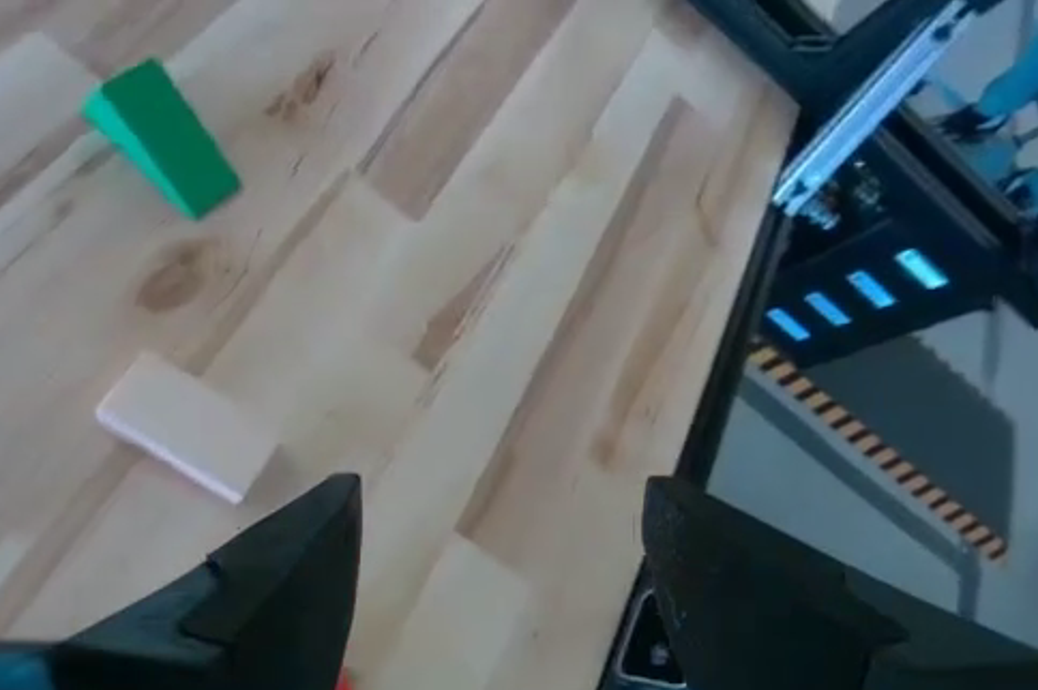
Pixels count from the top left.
(1) the green block at (138, 112) how wide
Measure in cm. Answer in a sentence.
Solution: From the image, the width of the green block at (138, 112) is estimated at 3.2 cm.
(2) I'd like the distance from the camera to the plain wood block at (161, 412). Measure in cm. Answer in a sentence.
Solution: The estimated depth of the plain wood block at (161, 412) from the camera is 25.4 cm.
(3) I need the length of the plain wood block at (161, 412). Measure in cm. Answer in a sentence.
Solution: The length of the plain wood block at (161, 412) is about 6.0 cm.
(4) Ignore everything else; how wide is the plain wood block at (161, 412), in cm? Answer in a sentence.
Solution: The breadth of the plain wood block at (161, 412) is about 3.1 cm.
